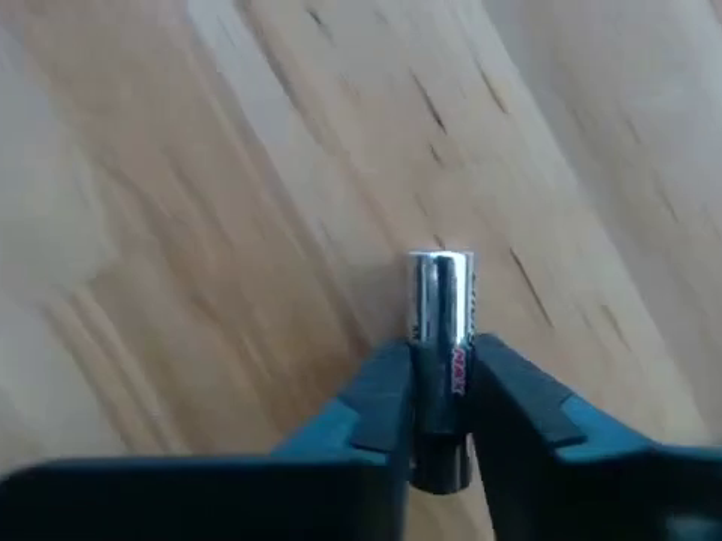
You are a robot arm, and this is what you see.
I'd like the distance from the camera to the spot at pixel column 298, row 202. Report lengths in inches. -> The camera is 3.9 inches from the spot at pixel column 298, row 202.
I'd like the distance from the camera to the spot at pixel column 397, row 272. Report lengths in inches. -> The camera is 4.0 inches from the spot at pixel column 397, row 272.
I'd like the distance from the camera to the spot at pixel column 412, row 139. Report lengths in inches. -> The camera is 3.9 inches from the spot at pixel column 412, row 139.
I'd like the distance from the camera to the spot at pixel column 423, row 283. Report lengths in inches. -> The camera is 3.7 inches from the spot at pixel column 423, row 283.
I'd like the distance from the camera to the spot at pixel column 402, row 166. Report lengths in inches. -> The camera is 3.9 inches from the spot at pixel column 402, row 166.
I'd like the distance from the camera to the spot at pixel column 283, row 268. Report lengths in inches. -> The camera is 4.0 inches from the spot at pixel column 283, row 268.
